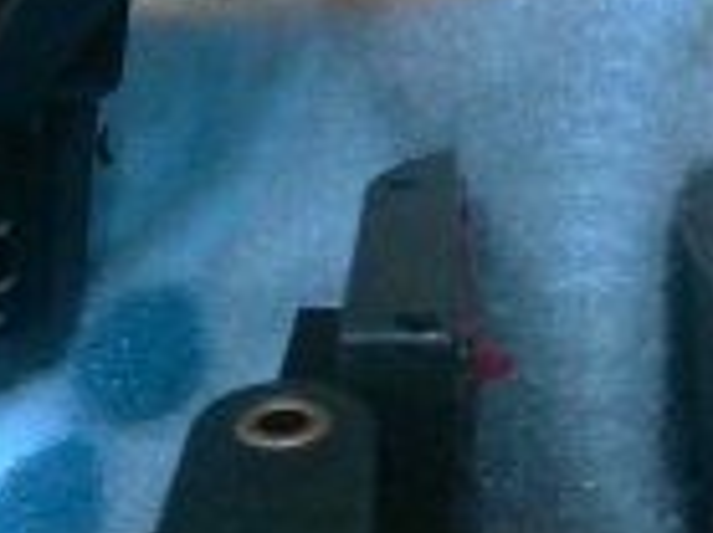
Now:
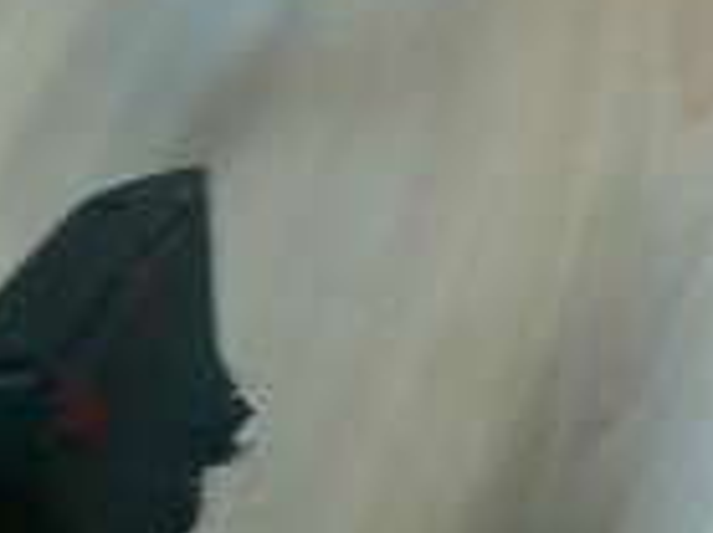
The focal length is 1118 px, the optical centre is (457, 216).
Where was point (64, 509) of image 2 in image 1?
on the gripper
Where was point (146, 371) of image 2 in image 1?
on the gripper
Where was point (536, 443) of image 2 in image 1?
out of view
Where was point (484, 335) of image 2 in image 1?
out of view
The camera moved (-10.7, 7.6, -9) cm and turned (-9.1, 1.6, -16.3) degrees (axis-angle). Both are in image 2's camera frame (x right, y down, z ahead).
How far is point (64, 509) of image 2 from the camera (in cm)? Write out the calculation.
In image 1: it moves with the camera, so can't triangulate
Depth ≈ 7.2 cm
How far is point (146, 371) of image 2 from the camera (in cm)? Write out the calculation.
In image 1: it moves with the camera, so can't triangulate
Depth ≈ 8.5 cm
